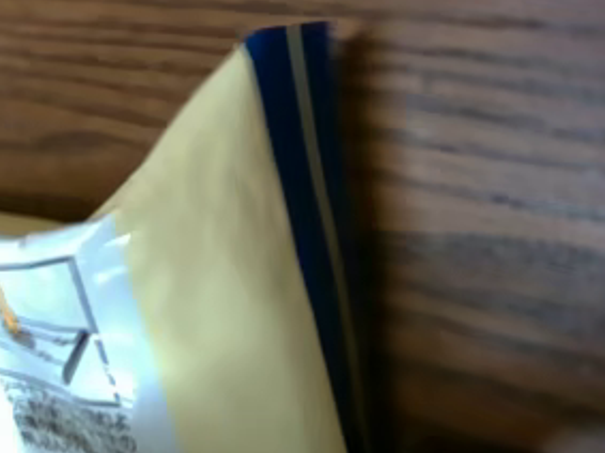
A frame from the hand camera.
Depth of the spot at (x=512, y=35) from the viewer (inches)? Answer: About 3.6 in from the camera.
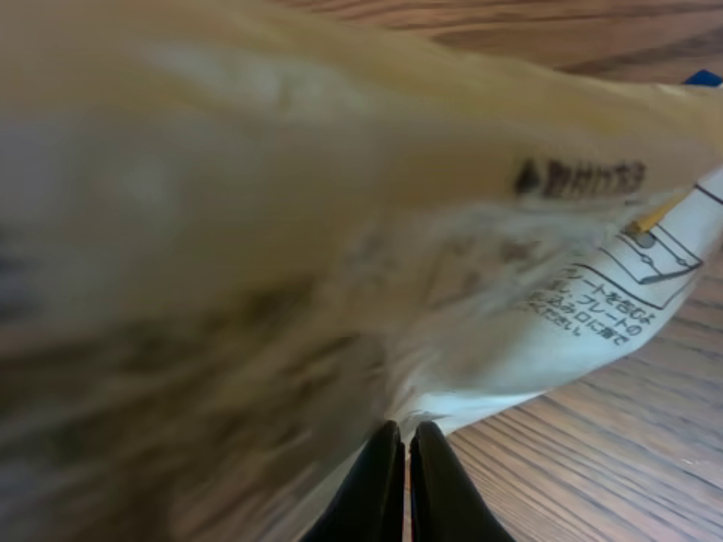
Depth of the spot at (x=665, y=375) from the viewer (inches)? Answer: About 5.6 in from the camera.
